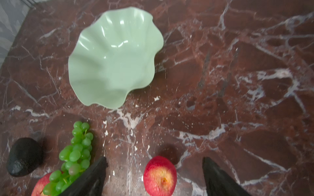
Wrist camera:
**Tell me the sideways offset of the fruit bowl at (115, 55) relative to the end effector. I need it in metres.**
Around 0.100 metres to the left.

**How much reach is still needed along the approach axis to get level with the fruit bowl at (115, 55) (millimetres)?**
263 millimetres ahead.

